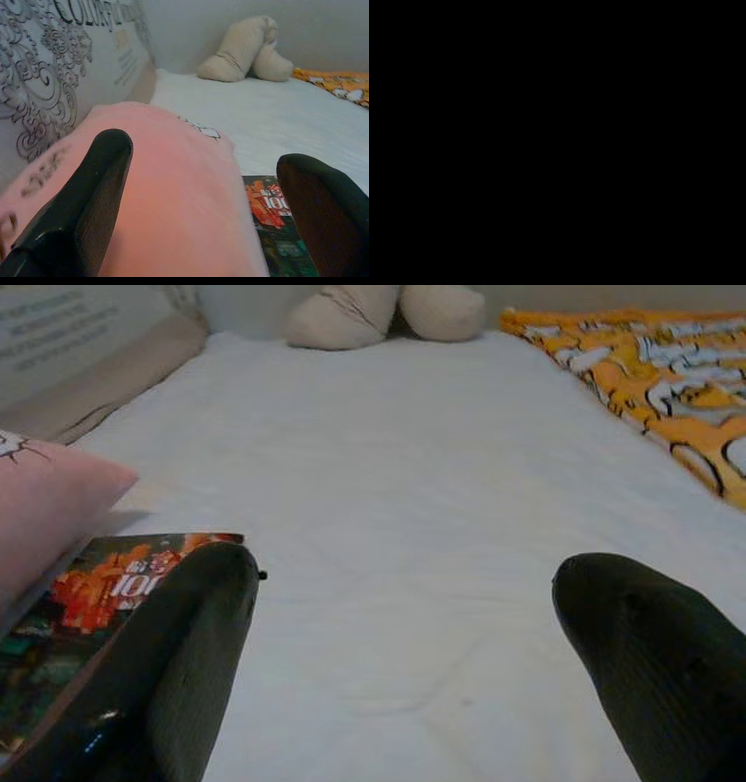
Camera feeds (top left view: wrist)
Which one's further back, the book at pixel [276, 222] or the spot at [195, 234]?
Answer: The book at pixel [276, 222].
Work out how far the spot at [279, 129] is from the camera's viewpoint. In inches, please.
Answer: 25 inches.
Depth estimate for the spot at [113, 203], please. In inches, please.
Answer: 3 inches.
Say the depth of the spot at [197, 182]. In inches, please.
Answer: 8 inches.
